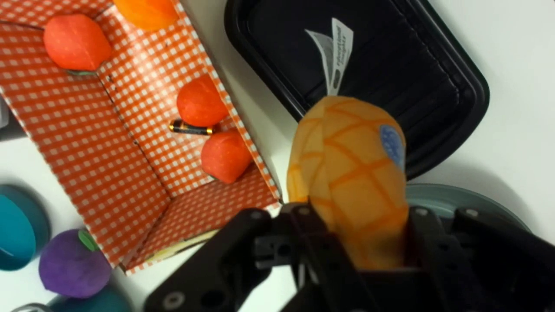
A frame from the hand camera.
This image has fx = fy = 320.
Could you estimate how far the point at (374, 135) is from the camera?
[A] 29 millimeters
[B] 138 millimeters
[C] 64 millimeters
[B]
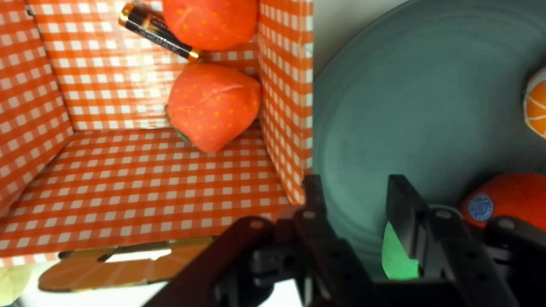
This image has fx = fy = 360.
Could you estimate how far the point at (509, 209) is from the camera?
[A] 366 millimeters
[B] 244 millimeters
[B]
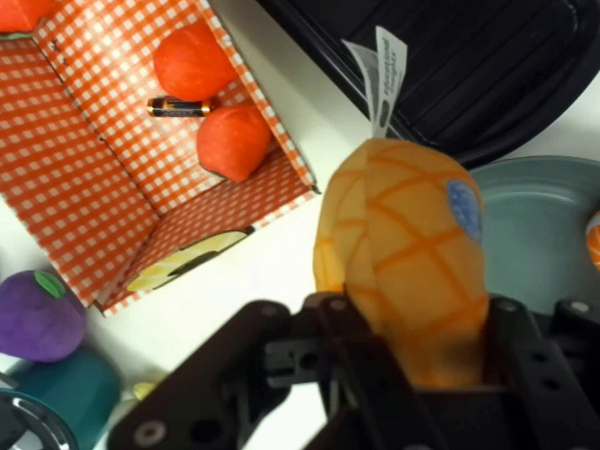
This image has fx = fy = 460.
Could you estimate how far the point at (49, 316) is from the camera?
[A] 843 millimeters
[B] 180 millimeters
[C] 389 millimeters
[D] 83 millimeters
[C]
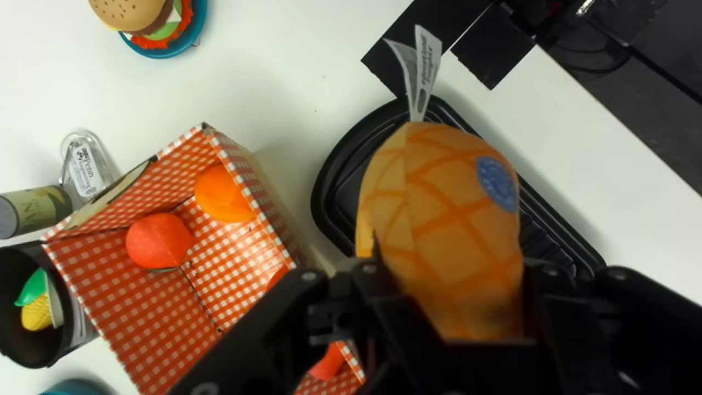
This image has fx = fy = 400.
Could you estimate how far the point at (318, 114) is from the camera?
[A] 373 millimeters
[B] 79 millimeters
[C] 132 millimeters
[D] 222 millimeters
[A]
